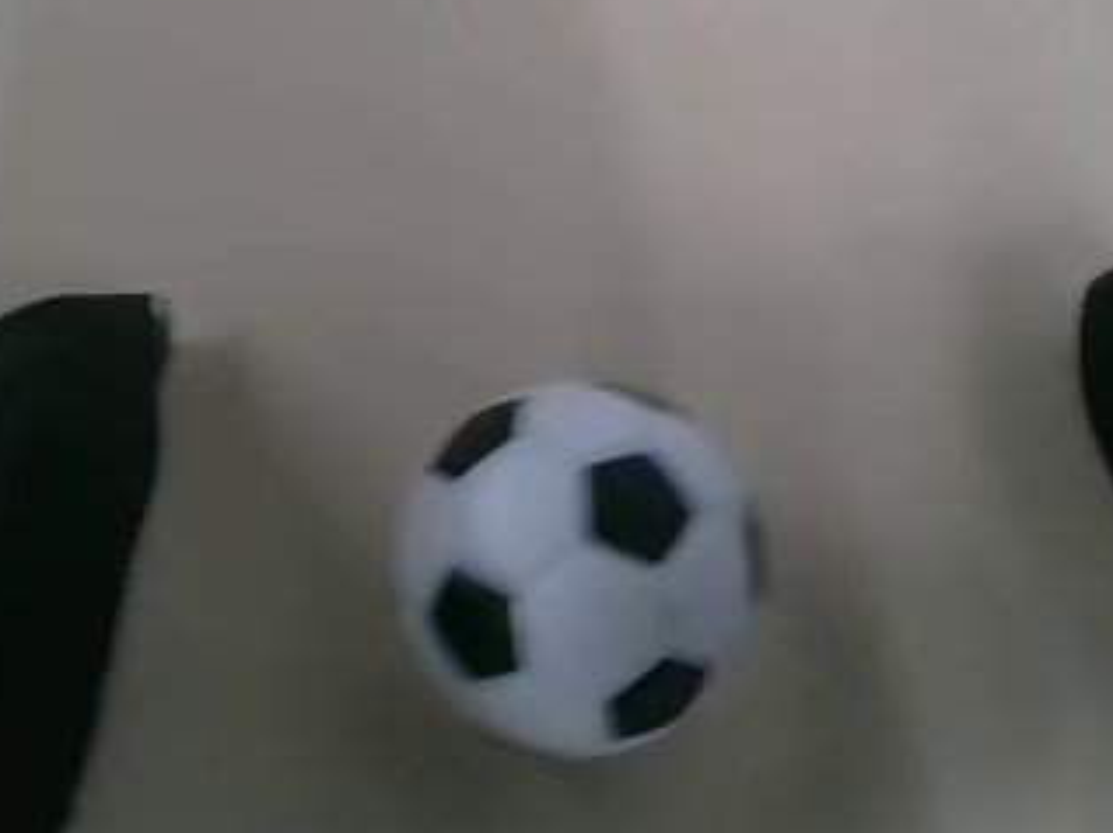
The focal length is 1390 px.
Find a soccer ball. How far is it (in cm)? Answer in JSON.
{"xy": [582, 565], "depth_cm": 7.9}
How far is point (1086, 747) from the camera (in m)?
0.092
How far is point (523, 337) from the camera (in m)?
0.104
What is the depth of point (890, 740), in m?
0.092
